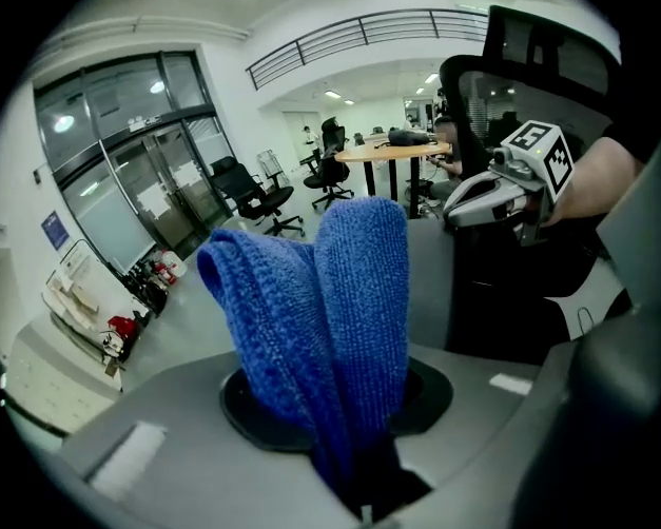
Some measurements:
The camera sees the spot at pixel (x=261, y=130) at a depth of 3.23 m.
Of the spot at pixel (x=212, y=173) and the spot at pixel (x=369, y=361), the one in front from the camera's view is the spot at pixel (x=369, y=361).
The distance between the lens and the spot at pixel (x=218, y=207) is 2.94 m.
The Euclidean distance from the spot at pixel (x=369, y=361) to the spot at pixel (x=206, y=226) measures 3.79 m.
